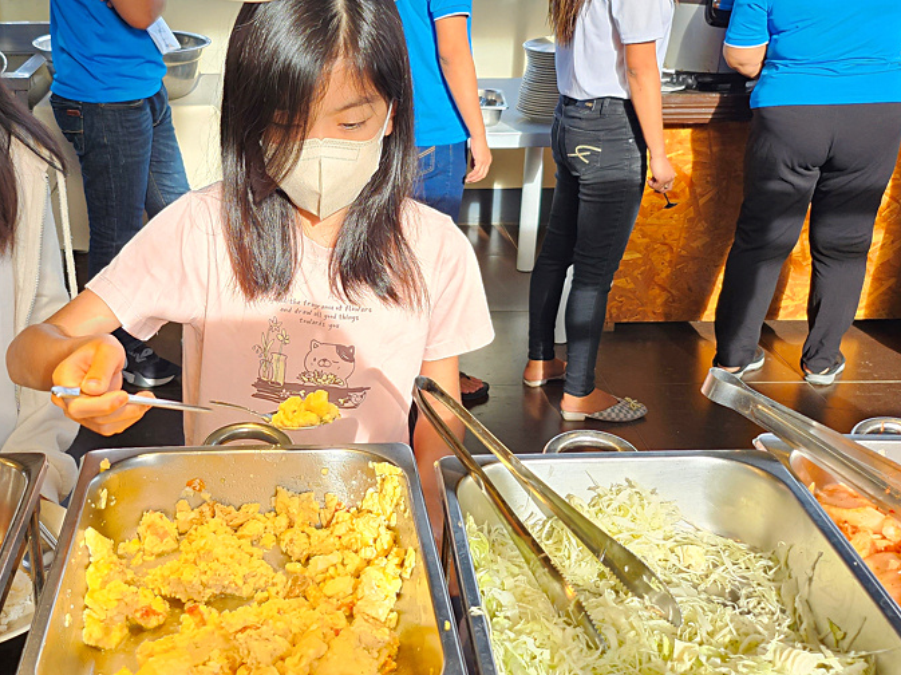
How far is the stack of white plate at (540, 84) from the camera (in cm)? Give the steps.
Endpoints: (545, 36), (535, 121)
Real size ≈ 36.2 cm
Size in pixels = √((545 - 535)² + (121 - 36)²) = 86 px
Focal length ≈ 980 px
Depth = focal length · real size / size in pixels = 980 · 36.2 / 86 = 412.5 cm
